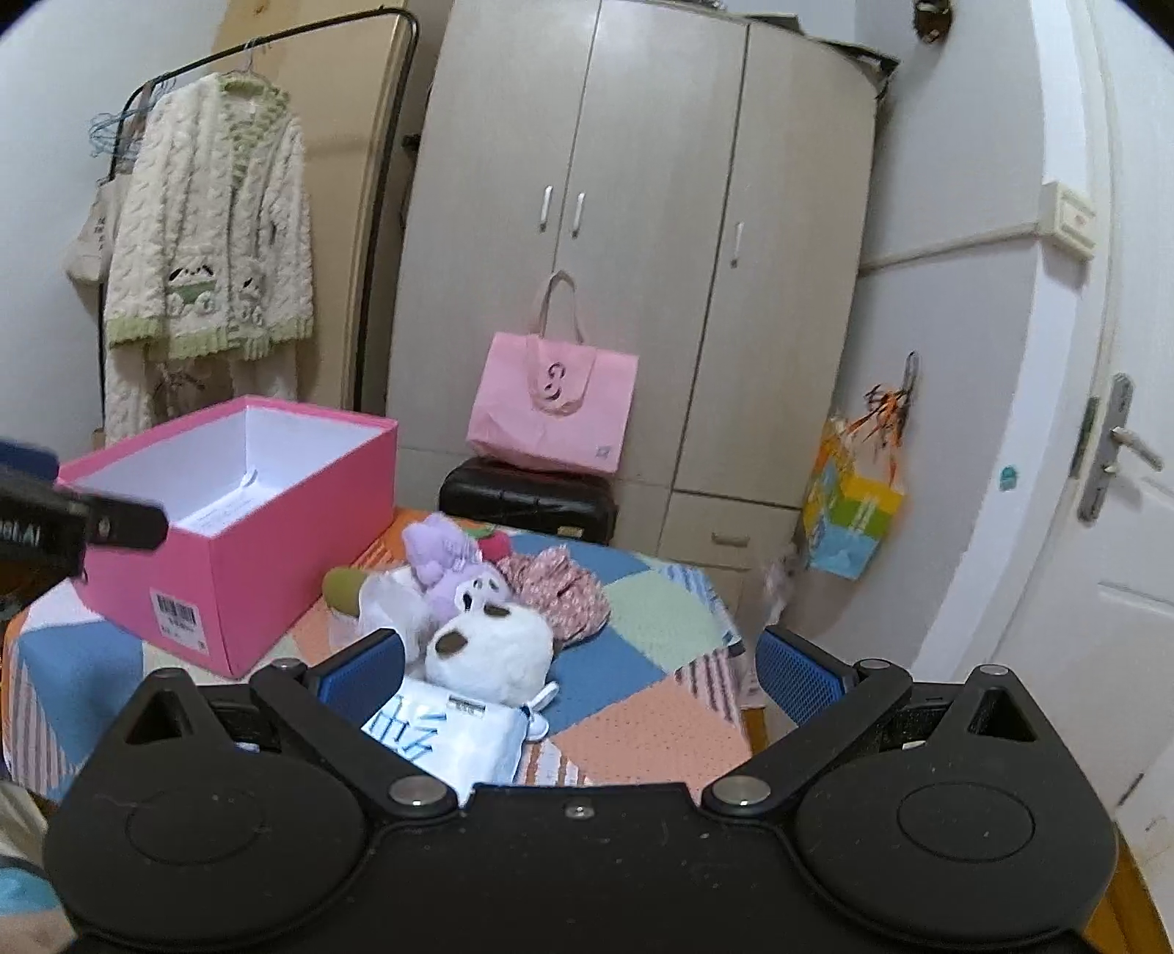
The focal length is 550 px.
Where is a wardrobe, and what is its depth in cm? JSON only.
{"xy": [679, 157], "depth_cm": 101.4}
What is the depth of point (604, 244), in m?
1.096
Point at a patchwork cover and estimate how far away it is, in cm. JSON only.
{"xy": [646, 707], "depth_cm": 36.9}
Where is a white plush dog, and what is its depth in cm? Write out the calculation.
Pixel: (495, 654)
Opposite edges: (435, 636), (550, 665)
Span in pixels = √((550 - 435)² + (665 - 636)²) = 119 px
True span ≈ 7.2 cm
Distance = focal length · true span / span in pixels = 550 · 7.2 / 119 = 33.3 cm
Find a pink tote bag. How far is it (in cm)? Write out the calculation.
Pixel: (552, 405)
Opposite edges: (487, 357), (633, 388)
Span in pixels = √((633 - 487)² + (388 - 357)²) = 149 px
True span ≈ 31.3 cm
Distance = focal length · true span / span in pixels = 550 · 31.3 / 149 = 115.5 cm
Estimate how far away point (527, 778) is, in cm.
29.1
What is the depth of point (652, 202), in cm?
105.7
